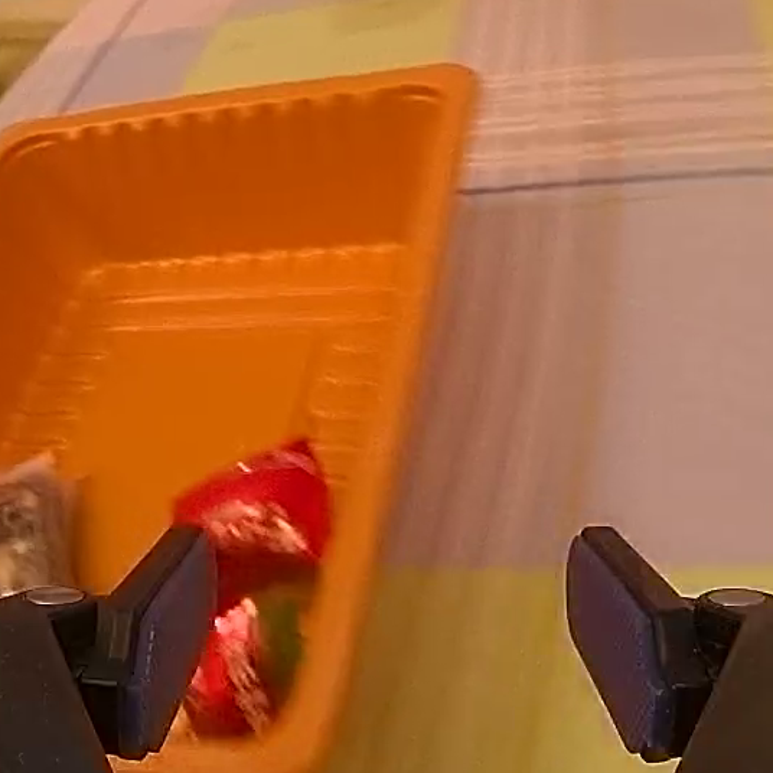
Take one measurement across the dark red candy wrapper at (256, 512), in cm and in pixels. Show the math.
Physical span ≈ 3.8 cm
Edge pixels: (234, 466), (290, 579)
Span in the image = √((290 - 234)² + (579 - 466)²) = 126 px
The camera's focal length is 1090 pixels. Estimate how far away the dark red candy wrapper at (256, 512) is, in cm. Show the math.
Distance from the camera = focal length · physical span / span in the image = 1090 · 3.8 / 126 = 32.9 cm
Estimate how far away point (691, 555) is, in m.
0.301
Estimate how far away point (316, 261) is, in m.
0.438
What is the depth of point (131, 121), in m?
0.434
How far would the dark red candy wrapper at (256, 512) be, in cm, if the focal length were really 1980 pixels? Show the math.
Distance from the camera = focal length · physical span / span in the image = 1980 · 3.8 / 126 = 59.7 cm
